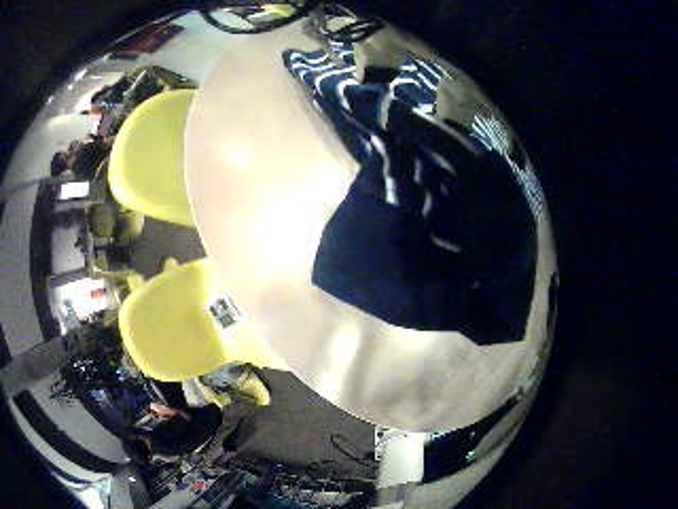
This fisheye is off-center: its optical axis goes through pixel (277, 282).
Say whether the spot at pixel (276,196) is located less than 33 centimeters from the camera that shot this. yes
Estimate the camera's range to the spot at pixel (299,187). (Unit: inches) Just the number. 4.9
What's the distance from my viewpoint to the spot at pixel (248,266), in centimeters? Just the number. 16.6
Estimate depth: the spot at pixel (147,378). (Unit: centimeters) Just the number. 86.7
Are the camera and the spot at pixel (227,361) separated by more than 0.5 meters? yes
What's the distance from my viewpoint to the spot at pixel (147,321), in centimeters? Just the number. 47.3
